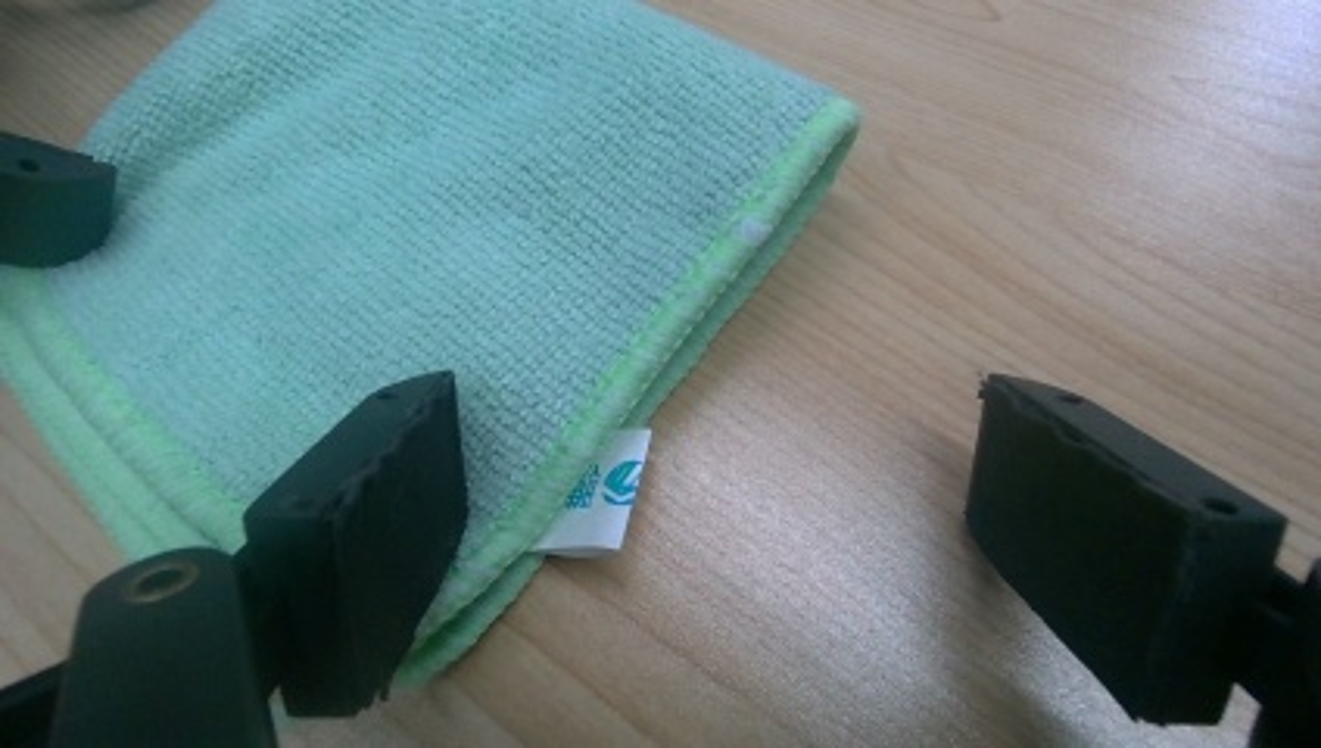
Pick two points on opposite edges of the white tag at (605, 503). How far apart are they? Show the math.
Physical size ~ 2.2 cm
Opposite edges: (572, 556), (650, 435)
Apparent size = sqrt((650 - 572)**2 + (556 - 435)**2) = 144 px
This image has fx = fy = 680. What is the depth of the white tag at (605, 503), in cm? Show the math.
Distance = focal length * physical size / apparent size = 680 * 2.2 / 144 = 10.4 cm
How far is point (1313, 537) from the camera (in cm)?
9.7
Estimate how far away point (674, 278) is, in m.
0.096
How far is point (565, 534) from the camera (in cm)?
10.0
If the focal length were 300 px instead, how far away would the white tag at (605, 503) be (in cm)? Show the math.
Distance = focal length * physical size / apparent size = 300 * 2.2 / 144 = 4.6 cm
